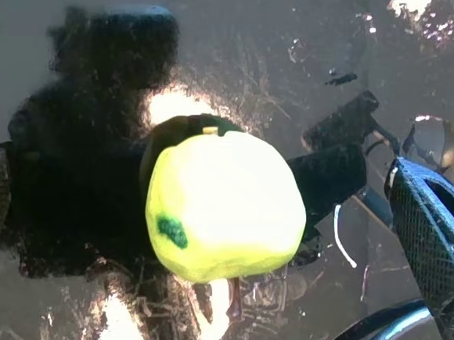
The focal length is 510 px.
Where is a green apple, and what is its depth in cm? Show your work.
Pixel: (224, 203)
Edges: (146, 217), (300, 193)
Size in pixels = √((300 - 146)² + (217 - 193)²) = 156 px
Physical size ≈ 3.2 cm
Depth = focal length · physical size / size in pixels = 510 · 3.2 / 156 = 10.5 cm
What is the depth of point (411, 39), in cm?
12.5
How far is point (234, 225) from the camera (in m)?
0.098
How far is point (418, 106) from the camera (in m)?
0.129
